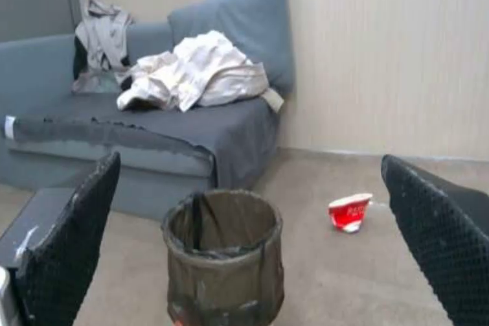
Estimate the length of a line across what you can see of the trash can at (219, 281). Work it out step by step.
Physical span ≈ 23.2 cm
Endpoints: (168, 283), (284, 280)
Span in pixels = √((284 - 168)² + (283 - 280)²) = 116 px
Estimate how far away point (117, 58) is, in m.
1.840
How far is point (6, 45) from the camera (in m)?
1.654
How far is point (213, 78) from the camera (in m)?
1.300
